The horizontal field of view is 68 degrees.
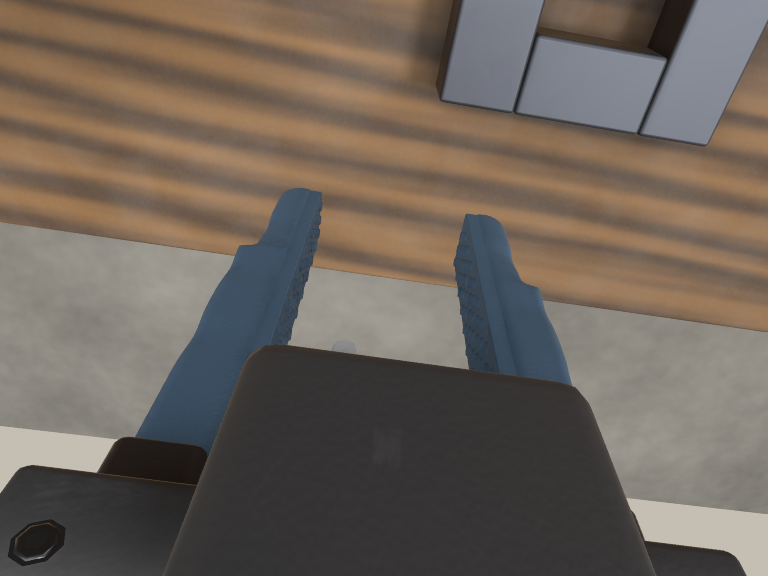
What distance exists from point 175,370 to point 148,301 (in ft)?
4.231

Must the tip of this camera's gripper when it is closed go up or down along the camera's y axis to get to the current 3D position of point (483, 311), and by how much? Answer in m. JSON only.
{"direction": "down", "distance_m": 0.023}

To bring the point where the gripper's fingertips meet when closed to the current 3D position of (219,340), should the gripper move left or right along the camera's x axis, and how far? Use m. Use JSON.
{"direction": "left", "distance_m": 0.030}

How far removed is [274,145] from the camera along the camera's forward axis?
29.9cm

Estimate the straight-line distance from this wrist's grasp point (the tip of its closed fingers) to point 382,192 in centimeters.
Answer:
15.0

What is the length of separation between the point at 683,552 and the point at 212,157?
0.943 feet

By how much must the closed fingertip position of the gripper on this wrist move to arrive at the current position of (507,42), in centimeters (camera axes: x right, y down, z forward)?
(5.1, -8.8, 7.7)

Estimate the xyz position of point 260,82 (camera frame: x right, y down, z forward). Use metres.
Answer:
(-0.061, -0.101, 0.282)

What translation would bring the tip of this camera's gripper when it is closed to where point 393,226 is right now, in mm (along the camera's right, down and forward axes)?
(4, -17, 157)

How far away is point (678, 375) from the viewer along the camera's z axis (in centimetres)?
139.1

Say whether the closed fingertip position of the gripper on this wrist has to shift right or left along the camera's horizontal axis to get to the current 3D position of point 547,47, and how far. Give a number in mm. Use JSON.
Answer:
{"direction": "right", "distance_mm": 69}

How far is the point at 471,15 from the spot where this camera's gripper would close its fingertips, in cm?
12.5

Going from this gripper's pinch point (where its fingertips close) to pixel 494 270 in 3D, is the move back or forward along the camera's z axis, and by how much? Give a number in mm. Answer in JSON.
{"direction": "back", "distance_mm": 32}

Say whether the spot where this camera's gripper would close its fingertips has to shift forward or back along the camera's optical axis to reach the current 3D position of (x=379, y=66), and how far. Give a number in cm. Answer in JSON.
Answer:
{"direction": "forward", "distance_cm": 11.0}

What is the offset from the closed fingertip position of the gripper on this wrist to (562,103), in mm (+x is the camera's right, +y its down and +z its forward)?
(79, -66, 91)

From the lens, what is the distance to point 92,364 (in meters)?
1.386

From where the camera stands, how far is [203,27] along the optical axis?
0.268m

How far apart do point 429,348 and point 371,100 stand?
109.6 centimetres

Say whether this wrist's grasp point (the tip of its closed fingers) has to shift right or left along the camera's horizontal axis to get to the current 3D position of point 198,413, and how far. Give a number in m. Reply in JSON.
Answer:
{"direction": "left", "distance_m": 0.029}

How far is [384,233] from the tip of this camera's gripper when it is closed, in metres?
0.160
